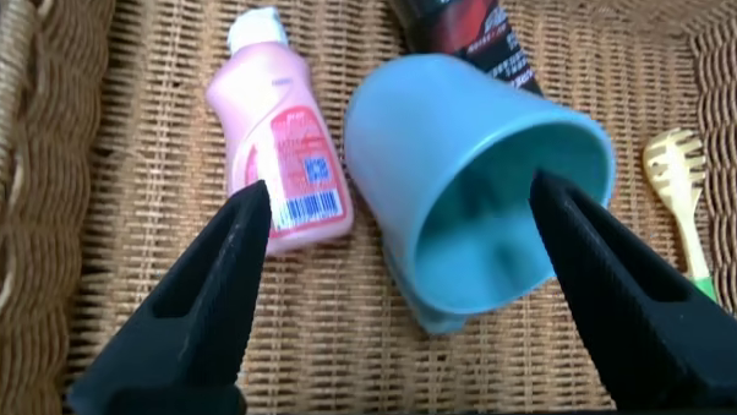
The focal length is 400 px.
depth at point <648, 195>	27cm.
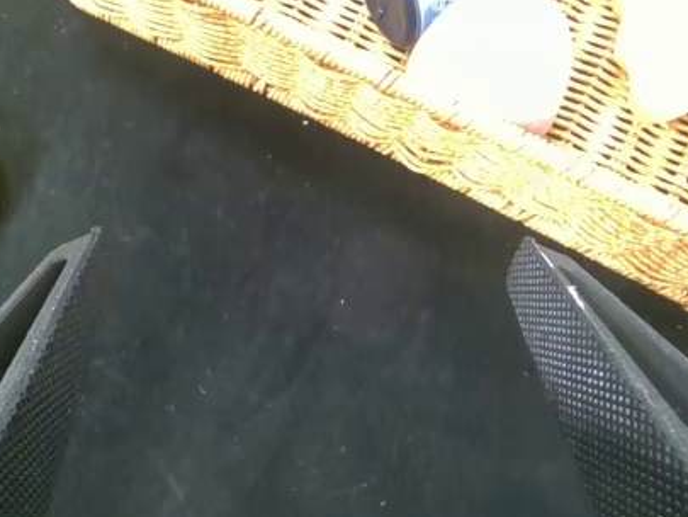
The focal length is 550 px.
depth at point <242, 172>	27cm.
